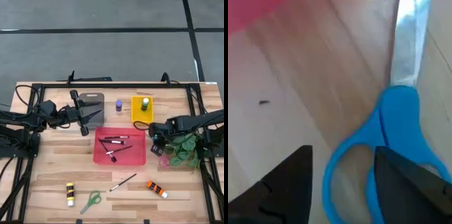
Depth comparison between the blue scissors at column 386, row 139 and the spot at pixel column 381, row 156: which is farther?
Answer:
That would be the blue scissors at column 386, row 139.
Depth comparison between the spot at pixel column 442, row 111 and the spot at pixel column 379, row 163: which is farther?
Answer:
That would be the spot at pixel column 442, row 111.
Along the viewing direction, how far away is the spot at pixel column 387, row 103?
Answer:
Around 13.4 cm.
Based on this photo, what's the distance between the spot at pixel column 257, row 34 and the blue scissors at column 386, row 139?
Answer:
It comes to 7.8 cm.
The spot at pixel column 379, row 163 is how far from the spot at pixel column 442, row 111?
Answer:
I get 5.5 cm.
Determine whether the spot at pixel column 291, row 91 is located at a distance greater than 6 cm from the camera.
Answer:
Yes
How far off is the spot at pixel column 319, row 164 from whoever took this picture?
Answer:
About 14.2 cm from the camera.
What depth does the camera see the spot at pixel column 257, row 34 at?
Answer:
Roughly 13.3 cm.
